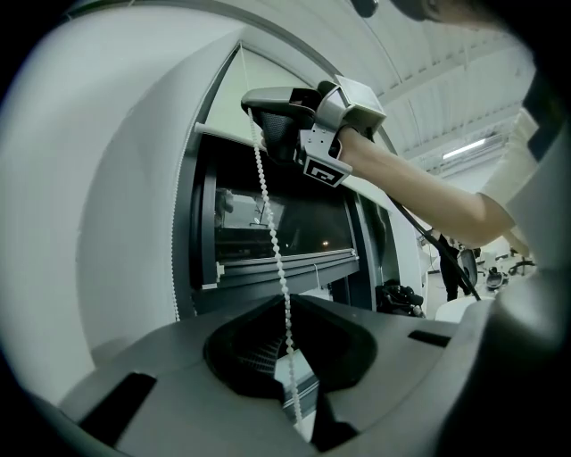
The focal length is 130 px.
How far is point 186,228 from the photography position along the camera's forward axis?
9.37 inches

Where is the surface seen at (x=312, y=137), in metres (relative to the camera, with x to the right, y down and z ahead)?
(0.031, -0.102, 0.130)

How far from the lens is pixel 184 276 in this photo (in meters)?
0.219

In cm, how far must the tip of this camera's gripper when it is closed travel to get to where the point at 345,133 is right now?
18.6

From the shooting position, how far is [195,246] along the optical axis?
0.262 m

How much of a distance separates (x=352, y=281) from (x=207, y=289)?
0.663m

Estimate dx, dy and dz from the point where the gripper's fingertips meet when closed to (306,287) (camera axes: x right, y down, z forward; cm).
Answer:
(6.1, 13.4, 29.3)

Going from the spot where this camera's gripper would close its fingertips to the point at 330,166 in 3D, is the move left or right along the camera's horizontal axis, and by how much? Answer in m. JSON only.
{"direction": "right", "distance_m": 0.041}

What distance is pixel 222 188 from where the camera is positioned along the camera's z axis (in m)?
0.337

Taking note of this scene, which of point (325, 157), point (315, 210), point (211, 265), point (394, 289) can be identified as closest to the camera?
point (325, 157)

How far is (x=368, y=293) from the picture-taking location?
0.567m

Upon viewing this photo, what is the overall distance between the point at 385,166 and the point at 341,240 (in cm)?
47.8

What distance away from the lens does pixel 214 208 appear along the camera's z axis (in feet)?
0.967

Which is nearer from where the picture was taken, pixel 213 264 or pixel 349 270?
pixel 213 264

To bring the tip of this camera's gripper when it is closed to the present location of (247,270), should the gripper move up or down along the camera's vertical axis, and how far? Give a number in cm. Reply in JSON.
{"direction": "down", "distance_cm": 5.1}

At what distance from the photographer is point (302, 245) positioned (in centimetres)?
45.8

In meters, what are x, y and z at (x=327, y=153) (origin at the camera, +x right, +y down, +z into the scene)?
(0.046, -0.081, 0.129)

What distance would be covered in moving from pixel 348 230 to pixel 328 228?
149mm

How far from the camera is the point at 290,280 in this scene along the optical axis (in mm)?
380

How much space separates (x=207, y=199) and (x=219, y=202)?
0.039 meters

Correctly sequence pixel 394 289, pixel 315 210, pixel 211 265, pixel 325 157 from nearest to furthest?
pixel 325 157 < pixel 211 265 < pixel 315 210 < pixel 394 289

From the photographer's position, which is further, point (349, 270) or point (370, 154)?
point (349, 270)

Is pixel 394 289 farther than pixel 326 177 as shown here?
Yes

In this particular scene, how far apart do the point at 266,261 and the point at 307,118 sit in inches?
12.79

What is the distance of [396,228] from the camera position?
1002 mm

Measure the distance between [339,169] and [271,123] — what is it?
121 millimetres

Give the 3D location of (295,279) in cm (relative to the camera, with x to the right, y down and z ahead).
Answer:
(3.4, 15.4, 39.1)
